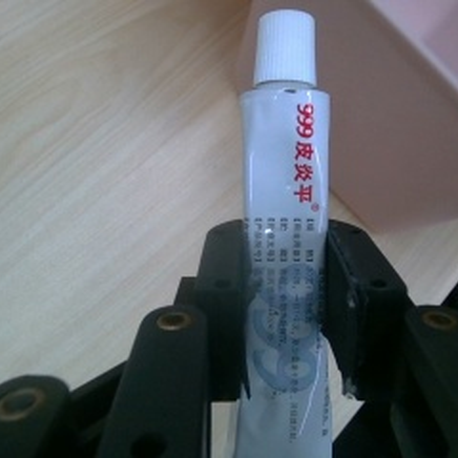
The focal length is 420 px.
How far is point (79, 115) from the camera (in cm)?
23.6
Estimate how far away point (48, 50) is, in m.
0.238
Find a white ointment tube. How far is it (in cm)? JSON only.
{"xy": [279, 182], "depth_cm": 9.7}
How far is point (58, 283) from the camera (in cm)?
22.1
